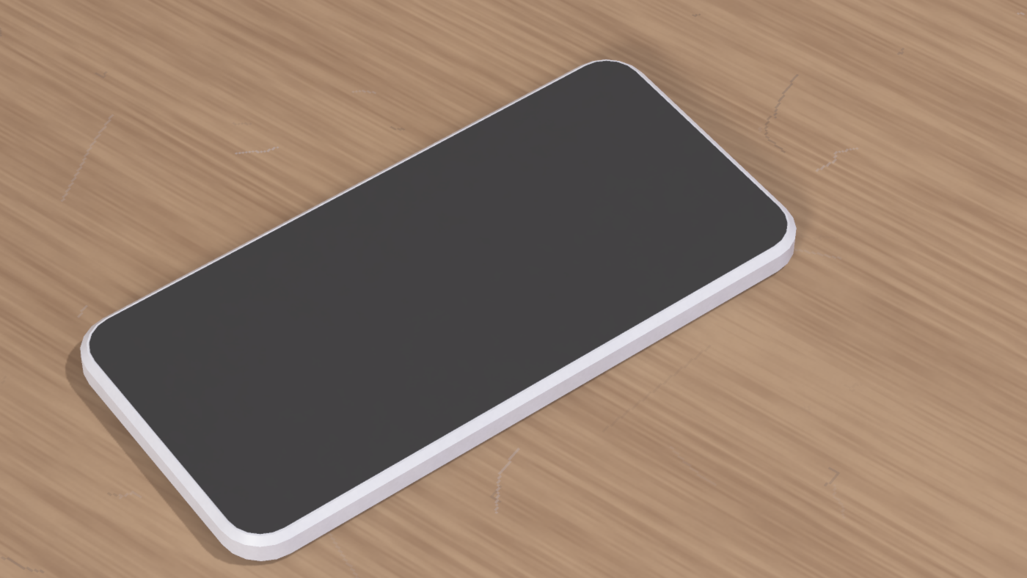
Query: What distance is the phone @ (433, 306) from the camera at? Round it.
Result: About 67 cm.
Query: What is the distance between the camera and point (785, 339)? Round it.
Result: Approximately 68 cm.
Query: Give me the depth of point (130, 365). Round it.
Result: It's 66 cm away.
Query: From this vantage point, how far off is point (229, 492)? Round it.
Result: It's about 64 cm away.
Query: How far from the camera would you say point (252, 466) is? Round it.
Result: 64 cm or so.
